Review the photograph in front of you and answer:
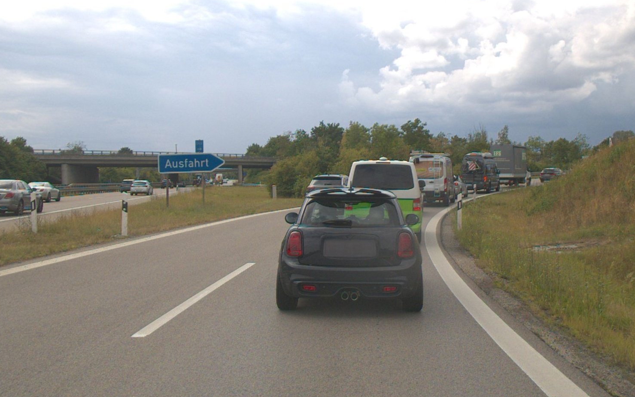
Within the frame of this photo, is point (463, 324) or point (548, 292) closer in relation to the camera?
point (463, 324)

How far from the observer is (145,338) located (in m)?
6.85

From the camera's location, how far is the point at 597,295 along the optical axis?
9146mm

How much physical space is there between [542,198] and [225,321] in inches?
973

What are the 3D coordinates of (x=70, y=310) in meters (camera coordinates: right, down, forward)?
(-2.93, 1.26, 8.37)

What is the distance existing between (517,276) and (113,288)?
6231mm

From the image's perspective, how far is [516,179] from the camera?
61121 millimetres

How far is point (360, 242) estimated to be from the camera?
311 inches

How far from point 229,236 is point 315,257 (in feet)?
34.9

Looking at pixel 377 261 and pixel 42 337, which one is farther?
pixel 377 261

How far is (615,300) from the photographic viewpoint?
8.76 meters

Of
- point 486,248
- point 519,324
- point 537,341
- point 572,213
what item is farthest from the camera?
point 572,213

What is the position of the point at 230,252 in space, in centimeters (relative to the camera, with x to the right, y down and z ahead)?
(-182, 108, 1472)

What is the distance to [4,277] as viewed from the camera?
10870mm

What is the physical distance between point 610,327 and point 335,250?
3070 millimetres

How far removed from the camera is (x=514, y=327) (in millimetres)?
7297

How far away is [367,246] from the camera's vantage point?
7.85 metres

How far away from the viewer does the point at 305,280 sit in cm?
781

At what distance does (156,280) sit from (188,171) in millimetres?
26616

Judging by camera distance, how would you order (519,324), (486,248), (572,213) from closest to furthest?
1. (519,324)
2. (486,248)
3. (572,213)

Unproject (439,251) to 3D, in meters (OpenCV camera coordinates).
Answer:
(2.60, 1.08, 14.66)

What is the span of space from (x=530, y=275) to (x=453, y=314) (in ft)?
9.92
